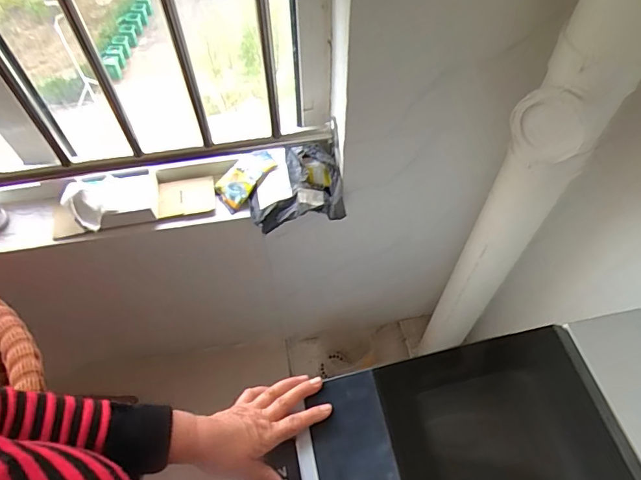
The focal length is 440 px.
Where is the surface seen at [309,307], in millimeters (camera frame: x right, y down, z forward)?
(-37, 221, 1447)

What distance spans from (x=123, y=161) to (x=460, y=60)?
63.3 cm

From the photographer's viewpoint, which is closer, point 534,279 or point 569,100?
point 569,100

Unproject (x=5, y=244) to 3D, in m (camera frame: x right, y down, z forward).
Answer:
(-0.683, 0.011, 0.962)

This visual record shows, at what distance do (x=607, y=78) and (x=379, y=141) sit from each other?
1.259 feet

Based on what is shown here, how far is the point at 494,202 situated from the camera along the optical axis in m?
0.824

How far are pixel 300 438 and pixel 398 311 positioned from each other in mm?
1025

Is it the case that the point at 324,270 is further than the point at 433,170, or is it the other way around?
the point at 324,270

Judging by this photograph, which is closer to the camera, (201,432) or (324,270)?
(201,432)

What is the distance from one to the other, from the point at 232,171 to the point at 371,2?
18.49 inches

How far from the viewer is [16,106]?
779mm

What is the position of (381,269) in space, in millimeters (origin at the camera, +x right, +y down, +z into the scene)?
(174, 85, 1273)

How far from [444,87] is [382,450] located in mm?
592

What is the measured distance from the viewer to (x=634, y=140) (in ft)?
2.509

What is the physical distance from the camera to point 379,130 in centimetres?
82.4

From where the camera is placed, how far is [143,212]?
0.921m

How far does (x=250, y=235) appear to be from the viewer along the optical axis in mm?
1040

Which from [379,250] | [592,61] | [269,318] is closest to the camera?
[592,61]

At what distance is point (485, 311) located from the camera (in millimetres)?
1128

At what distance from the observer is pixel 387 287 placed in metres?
1.362

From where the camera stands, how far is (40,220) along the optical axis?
3.193ft

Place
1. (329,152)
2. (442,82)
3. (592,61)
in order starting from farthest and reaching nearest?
(329,152), (442,82), (592,61)

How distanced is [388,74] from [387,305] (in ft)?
2.886
